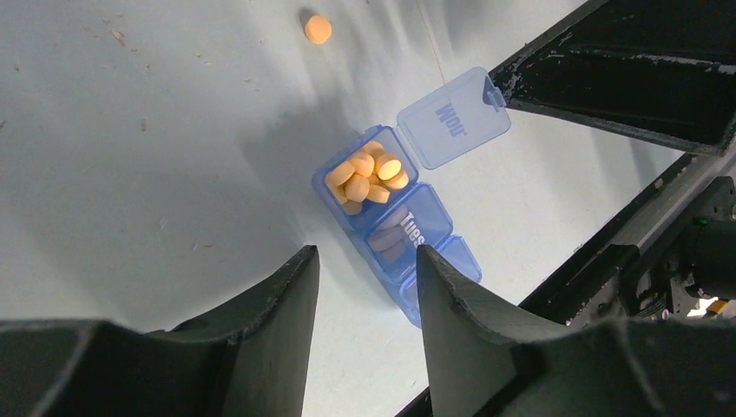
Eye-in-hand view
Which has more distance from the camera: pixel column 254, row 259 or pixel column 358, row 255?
pixel column 358, row 255

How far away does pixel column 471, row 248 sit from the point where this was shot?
roughly 20.2 cm

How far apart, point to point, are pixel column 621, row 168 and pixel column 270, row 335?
roughly 29.8 cm

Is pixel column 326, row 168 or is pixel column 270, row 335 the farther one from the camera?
pixel column 326, row 168

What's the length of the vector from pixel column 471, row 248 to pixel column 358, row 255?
roughly 6.9 cm

